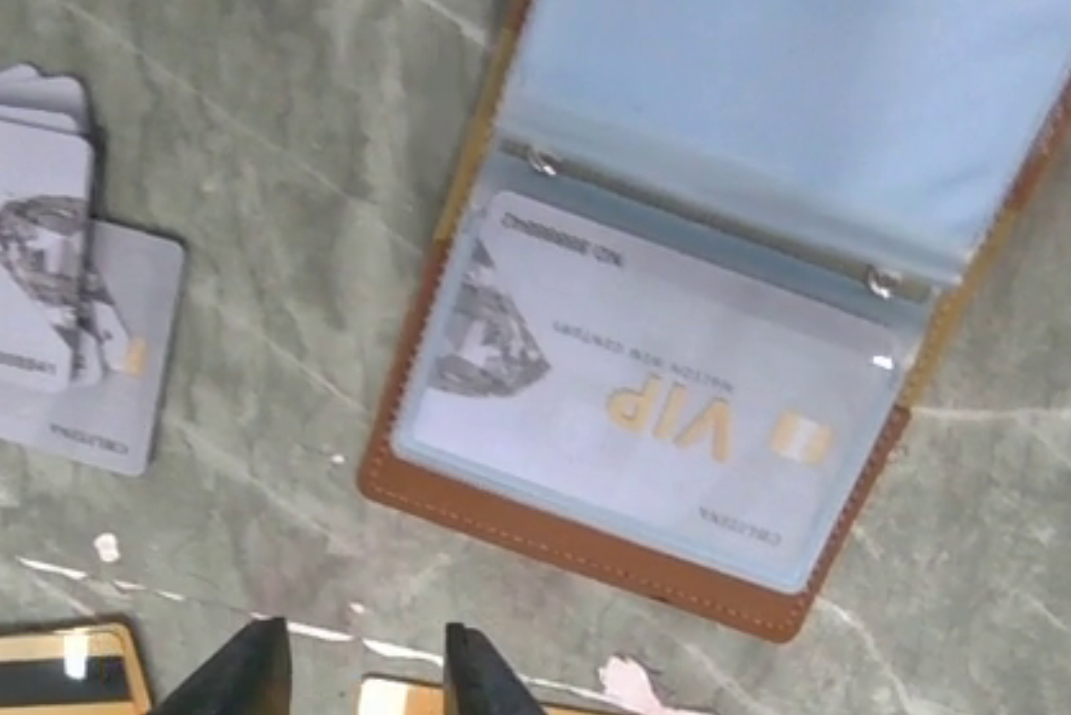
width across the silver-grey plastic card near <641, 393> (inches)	2
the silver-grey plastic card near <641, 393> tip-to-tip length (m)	0.09
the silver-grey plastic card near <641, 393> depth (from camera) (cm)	23
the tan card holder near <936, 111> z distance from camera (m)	0.20
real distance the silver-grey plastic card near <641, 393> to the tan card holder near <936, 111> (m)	0.07
